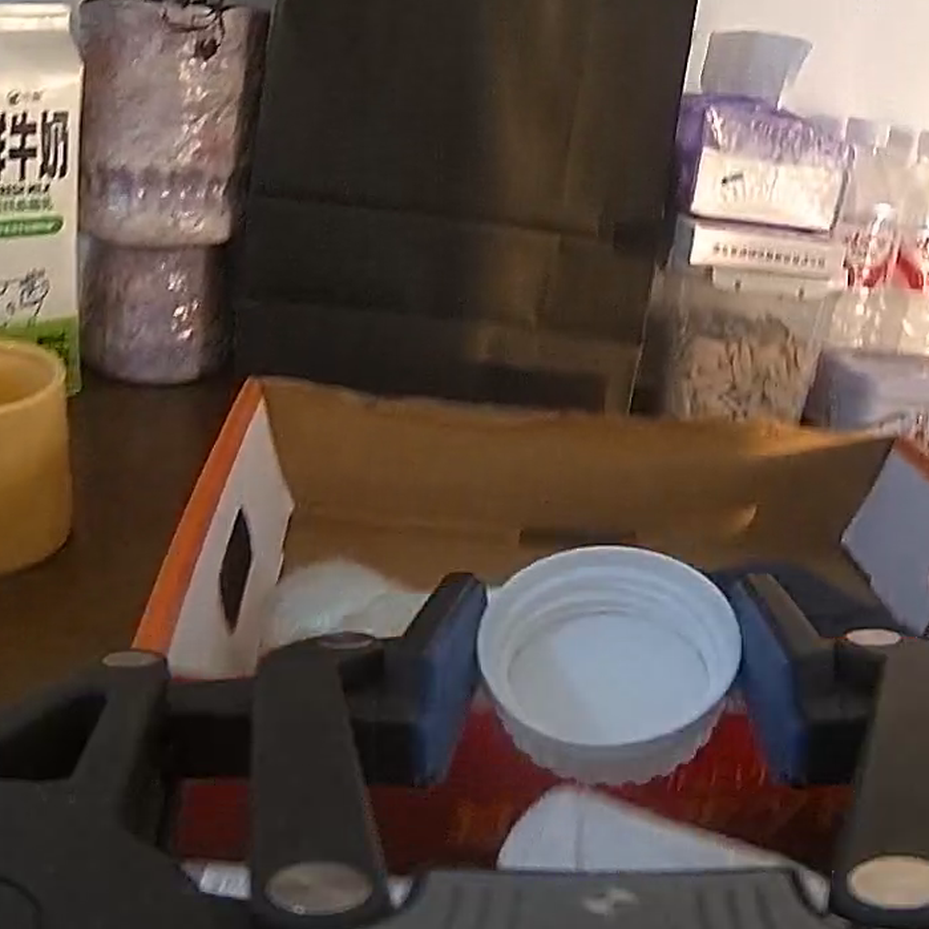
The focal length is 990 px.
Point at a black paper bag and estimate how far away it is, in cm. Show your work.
Position in the image: (475, 160)
Endpoints: (251, 121), (676, 175)
Size in pixels = √((676 − 251)² + (175 − 121)²) = 428 px
Physical size ≈ 26.0 cm
Depth = focal length × physical size ÷ size in pixels = 990 × 26.0 ÷ 428 = 60.1 cm
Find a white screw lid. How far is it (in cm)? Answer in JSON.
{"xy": [610, 647], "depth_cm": 13.8}
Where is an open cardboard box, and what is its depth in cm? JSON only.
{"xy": [568, 459], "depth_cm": 47.3}
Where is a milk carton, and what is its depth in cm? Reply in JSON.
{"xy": [16, 180], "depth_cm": 48.3}
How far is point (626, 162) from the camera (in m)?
0.595
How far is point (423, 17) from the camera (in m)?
0.561
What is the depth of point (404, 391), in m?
0.616
